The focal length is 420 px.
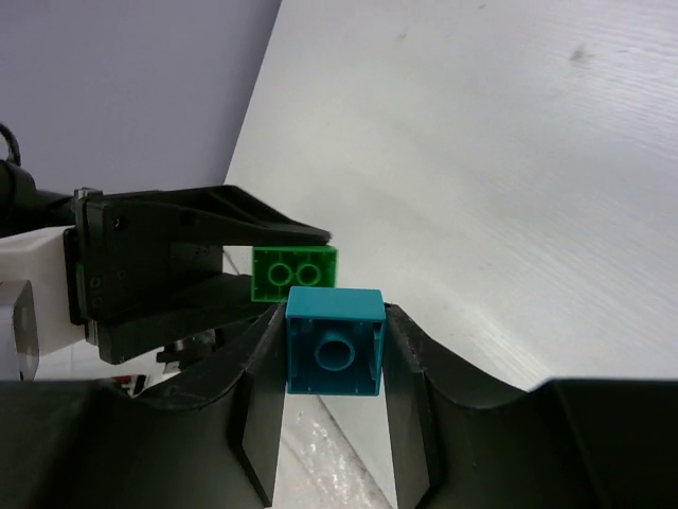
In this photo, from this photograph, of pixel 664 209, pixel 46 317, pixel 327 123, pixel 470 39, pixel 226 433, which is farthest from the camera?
pixel 327 123

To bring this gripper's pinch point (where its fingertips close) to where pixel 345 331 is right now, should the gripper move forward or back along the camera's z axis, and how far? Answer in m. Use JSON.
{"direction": "back", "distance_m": 0.019}

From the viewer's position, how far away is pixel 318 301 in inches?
5.26

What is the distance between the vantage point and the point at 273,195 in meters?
0.623

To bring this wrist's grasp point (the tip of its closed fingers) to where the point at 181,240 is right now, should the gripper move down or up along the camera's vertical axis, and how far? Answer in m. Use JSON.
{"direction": "up", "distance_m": 0.027}

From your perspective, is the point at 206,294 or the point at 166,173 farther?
the point at 166,173

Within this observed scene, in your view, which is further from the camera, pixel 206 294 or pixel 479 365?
pixel 479 365

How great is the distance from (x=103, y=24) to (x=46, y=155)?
0.688 ft

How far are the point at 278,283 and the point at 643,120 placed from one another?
0.265 m

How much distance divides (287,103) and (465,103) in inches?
11.97

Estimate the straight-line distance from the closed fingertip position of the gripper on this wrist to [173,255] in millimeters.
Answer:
128

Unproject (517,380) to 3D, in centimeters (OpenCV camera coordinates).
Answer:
(14.7, 10.2, 33.4)

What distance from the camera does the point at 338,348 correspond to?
5.26 inches

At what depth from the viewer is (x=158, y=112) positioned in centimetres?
67.2

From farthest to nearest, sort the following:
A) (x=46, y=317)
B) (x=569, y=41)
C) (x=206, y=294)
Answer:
(x=569, y=41) → (x=206, y=294) → (x=46, y=317)

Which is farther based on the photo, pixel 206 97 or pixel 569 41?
pixel 206 97

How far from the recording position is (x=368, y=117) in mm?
478

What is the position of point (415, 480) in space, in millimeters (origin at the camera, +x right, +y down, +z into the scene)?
(16, 44, 80)

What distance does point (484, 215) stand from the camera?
0.363 meters

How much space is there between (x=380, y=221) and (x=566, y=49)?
225mm

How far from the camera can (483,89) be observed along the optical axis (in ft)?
1.208

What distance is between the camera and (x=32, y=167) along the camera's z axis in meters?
0.619

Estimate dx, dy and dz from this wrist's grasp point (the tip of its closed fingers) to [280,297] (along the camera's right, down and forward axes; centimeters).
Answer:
(-3.1, 0.5, 8.9)

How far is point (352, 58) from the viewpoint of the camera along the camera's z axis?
1.651ft

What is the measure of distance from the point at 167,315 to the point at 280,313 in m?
0.112

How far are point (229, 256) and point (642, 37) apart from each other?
24.00 inches

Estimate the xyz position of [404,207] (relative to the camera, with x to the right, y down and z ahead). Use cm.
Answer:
(7.1, -4.7, 43.2)
